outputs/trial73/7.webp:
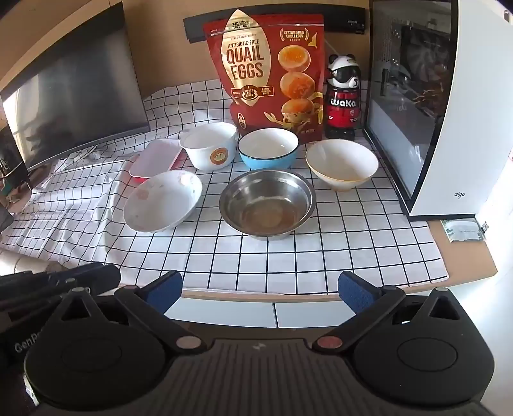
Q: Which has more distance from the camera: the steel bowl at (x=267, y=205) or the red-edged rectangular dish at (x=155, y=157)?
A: the red-edged rectangular dish
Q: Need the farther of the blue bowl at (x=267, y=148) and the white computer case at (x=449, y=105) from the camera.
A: the blue bowl
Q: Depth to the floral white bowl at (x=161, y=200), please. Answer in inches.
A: 21 in
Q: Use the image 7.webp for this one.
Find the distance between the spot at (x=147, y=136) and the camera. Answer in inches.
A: 28 in
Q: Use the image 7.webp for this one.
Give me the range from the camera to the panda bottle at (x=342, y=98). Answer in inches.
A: 21 in
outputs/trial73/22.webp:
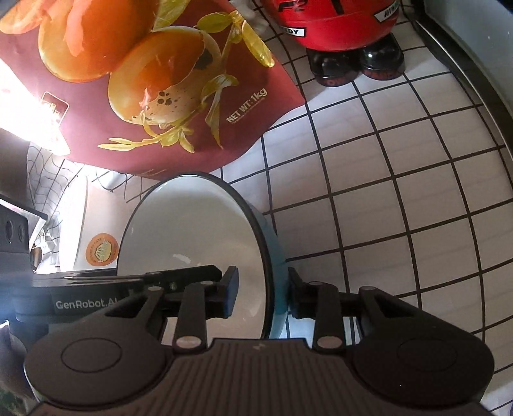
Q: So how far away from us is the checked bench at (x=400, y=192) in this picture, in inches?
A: 5 in
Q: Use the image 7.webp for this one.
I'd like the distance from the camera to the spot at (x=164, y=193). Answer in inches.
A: 21 in
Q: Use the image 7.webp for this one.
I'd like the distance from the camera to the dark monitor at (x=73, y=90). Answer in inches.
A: 21 in
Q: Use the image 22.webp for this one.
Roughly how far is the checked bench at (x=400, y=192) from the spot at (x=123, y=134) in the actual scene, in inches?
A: 8 in
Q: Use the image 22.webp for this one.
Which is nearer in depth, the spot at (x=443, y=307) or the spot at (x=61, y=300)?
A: the spot at (x=61, y=300)
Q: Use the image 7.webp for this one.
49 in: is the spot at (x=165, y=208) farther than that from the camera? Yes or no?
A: no
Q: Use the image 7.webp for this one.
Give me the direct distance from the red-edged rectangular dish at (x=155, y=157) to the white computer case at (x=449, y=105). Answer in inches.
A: 27 in
